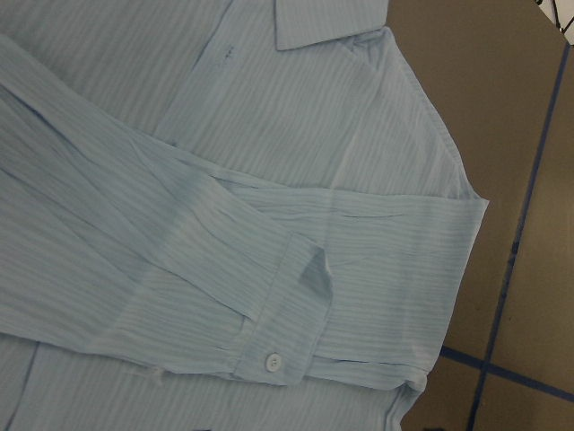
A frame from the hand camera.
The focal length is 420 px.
- How much is the distance from the point at column 340, row 247 to the point at column 291, row 355, in mm? Just the number.
= 90
- Between the point at column 404, row 182 and the point at column 178, row 263, how far is it, in mm? Just the number.
= 210
- Estimate how far from the lens the point at column 404, row 182 is. (Unit: mm) Just the number.
= 369
